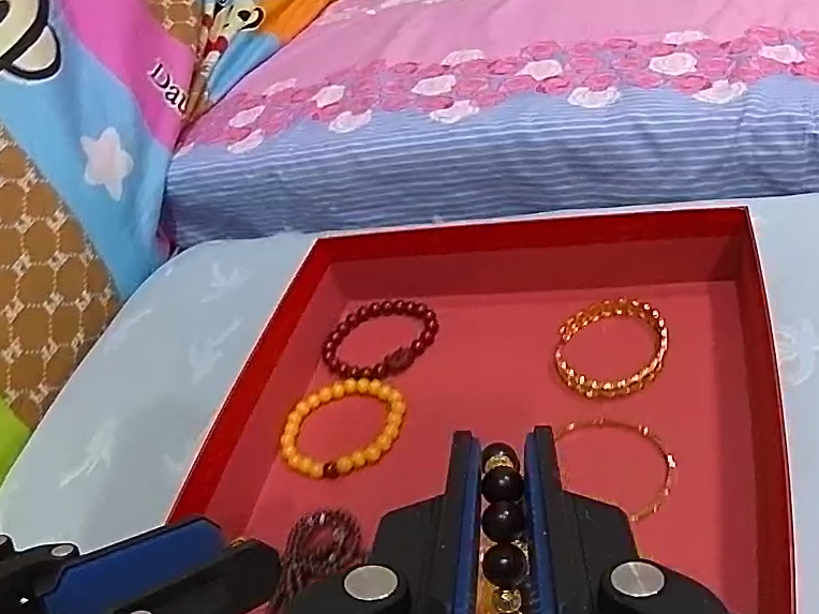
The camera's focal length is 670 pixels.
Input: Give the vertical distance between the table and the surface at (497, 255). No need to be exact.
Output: Relative to the table, the height of the surface at (497, 255) is 1 inch.
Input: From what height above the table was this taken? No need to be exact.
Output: The camera is 10 inches above the table.
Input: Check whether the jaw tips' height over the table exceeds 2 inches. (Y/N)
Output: Y
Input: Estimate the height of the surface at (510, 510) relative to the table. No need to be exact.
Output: Relative to the table, the height of the surface at (510, 510) is 6 inches.
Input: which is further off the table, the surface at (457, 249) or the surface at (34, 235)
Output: Of the surface at (457, 249) and the surface at (34, 235), the surface at (34, 235) is higher.
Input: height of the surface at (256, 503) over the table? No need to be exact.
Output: The surface at (256, 503) is 0 inches above the table.
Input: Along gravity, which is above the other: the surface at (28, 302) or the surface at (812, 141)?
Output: Of the surface at (28, 302) and the surface at (812, 141), the surface at (28, 302) is higher.
